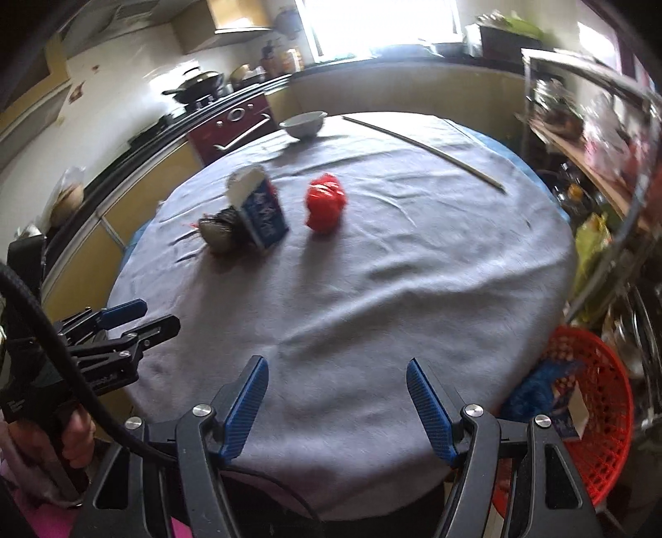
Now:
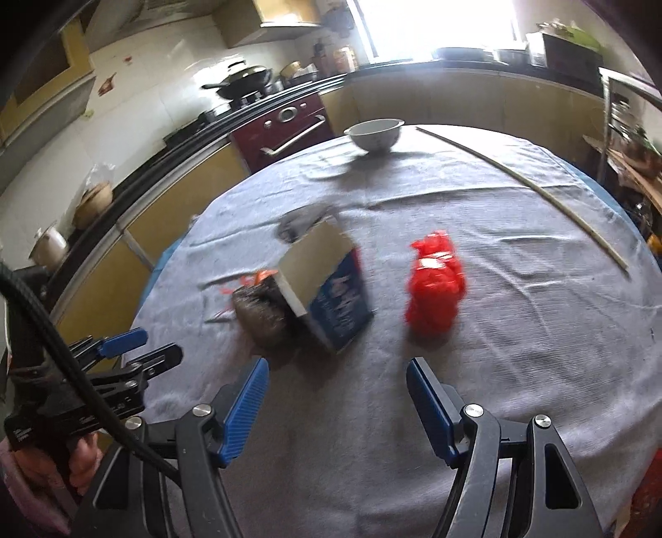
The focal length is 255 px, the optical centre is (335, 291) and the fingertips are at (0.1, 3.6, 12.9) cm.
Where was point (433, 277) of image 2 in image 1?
[320, 195]
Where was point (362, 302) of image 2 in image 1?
[280, 220]
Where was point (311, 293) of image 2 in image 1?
[242, 200]
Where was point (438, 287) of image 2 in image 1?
[324, 200]
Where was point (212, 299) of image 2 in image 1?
[181, 247]
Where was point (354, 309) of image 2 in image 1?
[273, 218]
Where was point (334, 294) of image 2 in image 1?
[257, 202]
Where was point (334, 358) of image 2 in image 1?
[264, 254]
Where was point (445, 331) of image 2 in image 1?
[333, 229]
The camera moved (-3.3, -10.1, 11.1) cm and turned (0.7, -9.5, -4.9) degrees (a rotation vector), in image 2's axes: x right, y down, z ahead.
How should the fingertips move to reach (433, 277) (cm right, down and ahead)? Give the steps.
Match in image 1: (320, 195)
Lens distortion: too large to triangulate
Depth by eye ≈ 16.8 cm
Right of the camera ≈ 6.8 cm
Down from the camera ≈ -1.0 cm
Offset = (right, down, depth) - fingertips = (6.8, -1.0, 16.8) - (0.1, 3.6, 12.9) = (6.7, -4.6, 3.9) cm
Between the fingers? no
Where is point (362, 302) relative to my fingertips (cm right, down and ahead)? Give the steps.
Match in image 1: (280, 220)
Lens distortion: too large to triangulate
Depth by eye ≈ 19.1 cm
Right of the camera = (x - centre x) · depth / focal length = (362 - 335) · 19.1 / 255 = 2.0 cm
Down from the camera = (y - centre y) · depth / focal length = (302 - 291) · 19.1 / 255 = 0.8 cm
Offset = (right, down, depth) - fingertips = (2.0, 0.8, 19.1) - (0.1, 3.6, 12.9) = (1.9, -2.8, 6.2) cm
Between the fingers? no
